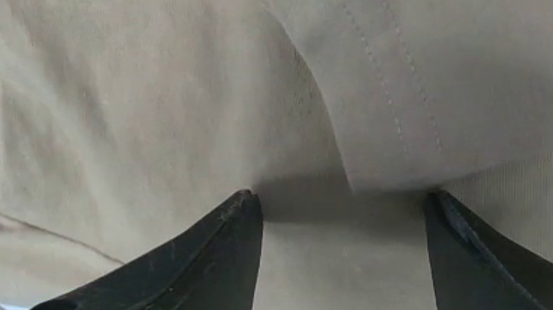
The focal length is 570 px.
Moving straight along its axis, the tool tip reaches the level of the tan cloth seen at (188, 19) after 2.9 cm.
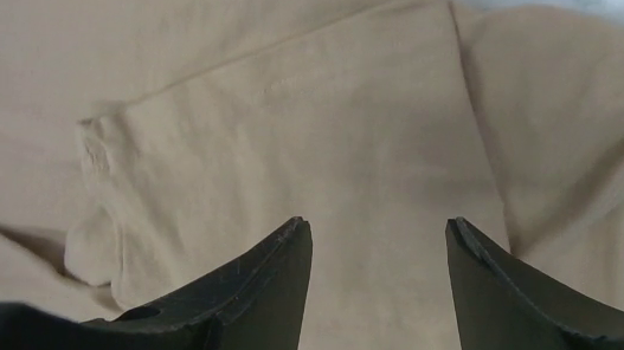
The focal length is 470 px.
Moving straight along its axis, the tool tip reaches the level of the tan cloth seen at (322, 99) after 7.1 cm.
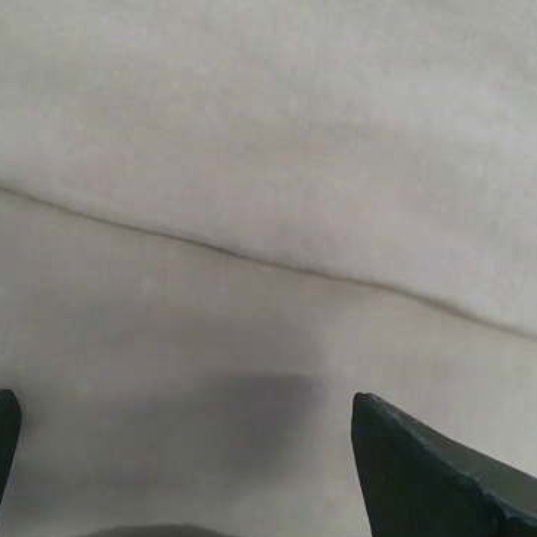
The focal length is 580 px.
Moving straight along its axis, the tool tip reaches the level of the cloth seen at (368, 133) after 6.0 cm.
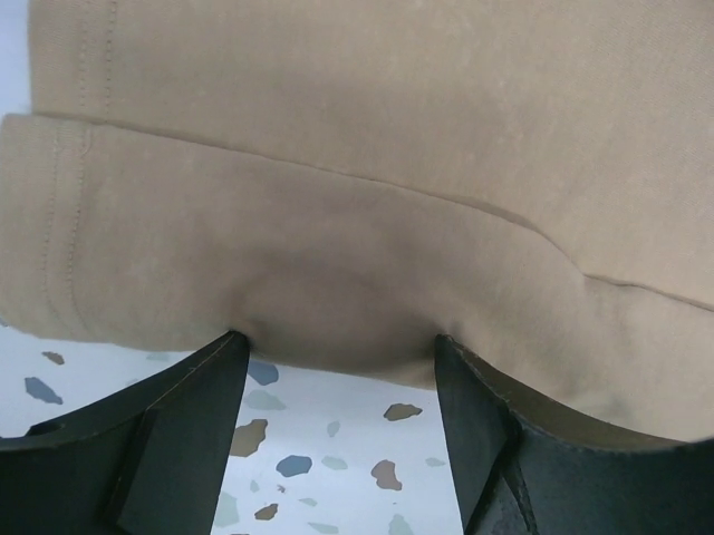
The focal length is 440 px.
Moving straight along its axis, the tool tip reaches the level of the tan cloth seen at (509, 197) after 3.3 cm.
